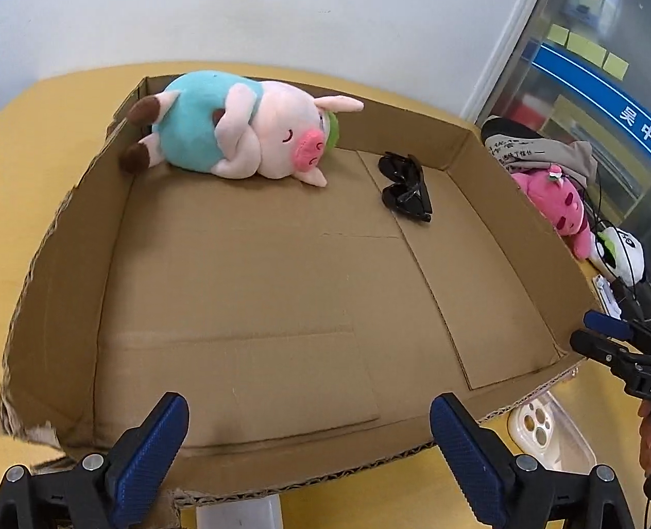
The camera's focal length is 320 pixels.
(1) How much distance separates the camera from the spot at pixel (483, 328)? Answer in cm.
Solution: 26 centimetres
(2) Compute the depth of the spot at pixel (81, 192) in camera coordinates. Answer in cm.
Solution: 14 centimetres
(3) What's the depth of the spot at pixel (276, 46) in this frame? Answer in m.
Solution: 0.67 metres
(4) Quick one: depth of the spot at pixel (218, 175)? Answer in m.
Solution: 0.27 metres
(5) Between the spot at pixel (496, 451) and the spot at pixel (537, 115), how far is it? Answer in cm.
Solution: 118 centimetres
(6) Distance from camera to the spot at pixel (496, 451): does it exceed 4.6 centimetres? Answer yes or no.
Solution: Yes
